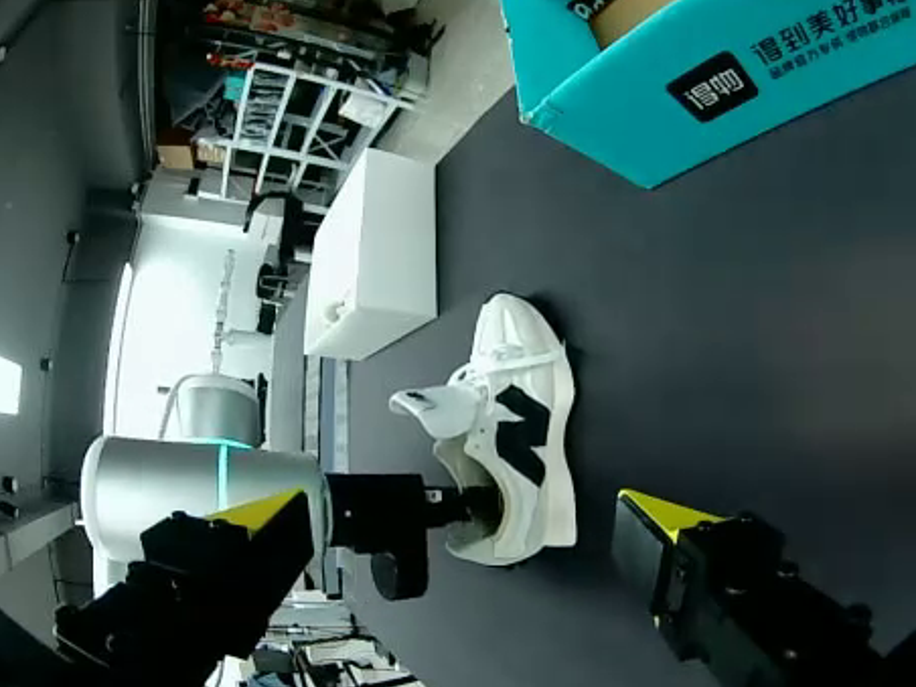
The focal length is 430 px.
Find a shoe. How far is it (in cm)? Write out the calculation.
Location: (499, 416)
Edges: (439, 460), (572, 404)
Span in pixels = √((572 - 439)² + (460 - 404)²) = 144 px
True span ≈ 14.5 cm
Distance = focal length × true span / span in pixels = 430 × 14.5 / 144 = 43.3 cm
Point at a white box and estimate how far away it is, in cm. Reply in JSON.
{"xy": [373, 280], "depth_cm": 63.6}
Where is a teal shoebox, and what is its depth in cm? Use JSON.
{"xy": [750, 75], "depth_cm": 19.9}
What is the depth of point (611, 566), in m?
0.349
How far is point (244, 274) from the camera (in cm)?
442.3
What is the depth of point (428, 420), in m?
0.366
